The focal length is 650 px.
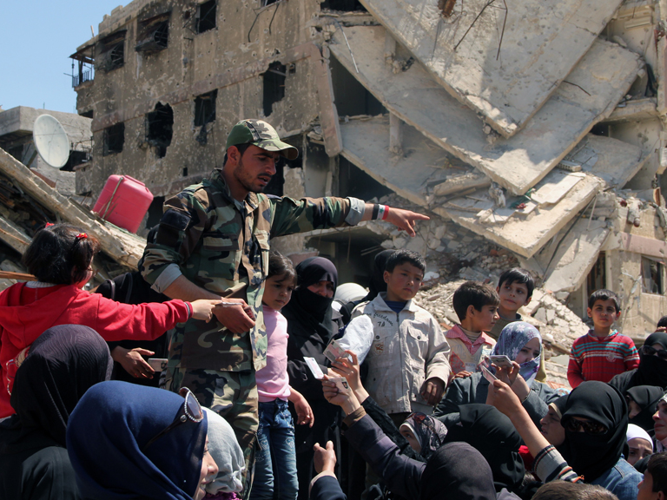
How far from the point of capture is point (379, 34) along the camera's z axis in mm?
14677

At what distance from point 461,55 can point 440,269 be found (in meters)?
4.58

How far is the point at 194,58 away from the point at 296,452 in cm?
1652

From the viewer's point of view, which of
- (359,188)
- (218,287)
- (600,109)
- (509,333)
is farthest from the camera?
(359,188)

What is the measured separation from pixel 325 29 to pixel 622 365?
11894 millimetres

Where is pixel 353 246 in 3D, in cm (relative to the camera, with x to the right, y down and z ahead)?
(51, -8, 1640)

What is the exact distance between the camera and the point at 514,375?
10.9 ft

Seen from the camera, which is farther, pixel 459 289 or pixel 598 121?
pixel 598 121

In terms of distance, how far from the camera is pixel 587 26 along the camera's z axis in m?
13.7

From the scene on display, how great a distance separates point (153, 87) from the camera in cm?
1945

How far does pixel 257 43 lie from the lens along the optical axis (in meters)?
16.9

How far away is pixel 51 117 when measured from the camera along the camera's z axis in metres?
17.4

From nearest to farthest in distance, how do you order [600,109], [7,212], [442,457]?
[442,457]
[7,212]
[600,109]

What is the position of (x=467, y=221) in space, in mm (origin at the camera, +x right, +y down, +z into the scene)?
(2574, -544, 12668)

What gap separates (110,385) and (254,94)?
52.3 ft

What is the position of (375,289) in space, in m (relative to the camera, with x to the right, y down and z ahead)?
(0.31, 0.29, 4.86)

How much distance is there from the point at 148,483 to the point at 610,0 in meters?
14.7

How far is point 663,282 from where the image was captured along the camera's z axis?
14185 mm

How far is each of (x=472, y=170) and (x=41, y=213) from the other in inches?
327

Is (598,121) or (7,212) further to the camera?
(598,121)

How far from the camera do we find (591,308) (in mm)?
5354

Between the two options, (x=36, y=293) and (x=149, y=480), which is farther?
(x=36, y=293)

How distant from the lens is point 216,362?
289 centimetres
